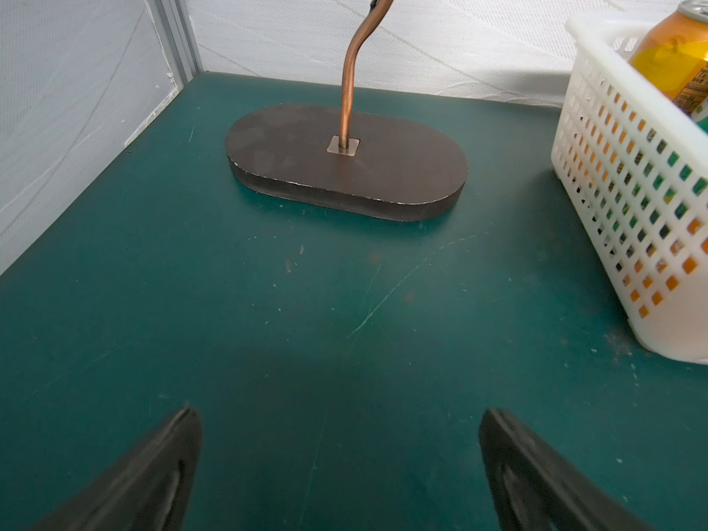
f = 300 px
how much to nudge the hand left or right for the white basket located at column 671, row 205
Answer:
17 centimeters to the right
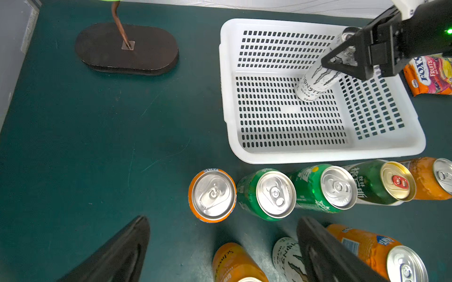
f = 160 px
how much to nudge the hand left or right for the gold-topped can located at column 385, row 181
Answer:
24 centimeters to the right
